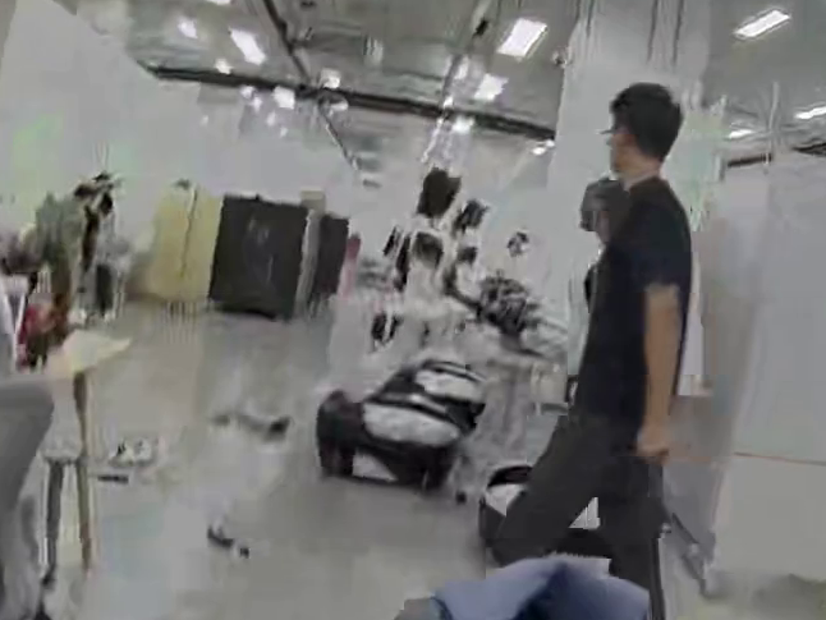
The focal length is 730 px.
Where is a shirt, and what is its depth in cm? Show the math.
Position in the image: (652, 242)
Opposite edges: (620, 420), (662, 178)
Size in the image = √((662 − 620)² + (420 − 178)²) = 246 px
Real size ≈ 64.3 cm
Depth = focal length × real size / size in the image = 730 × 64.3 / 246 = 190.8 cm
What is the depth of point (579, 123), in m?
5.585
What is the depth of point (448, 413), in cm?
375.5
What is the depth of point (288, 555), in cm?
243.5
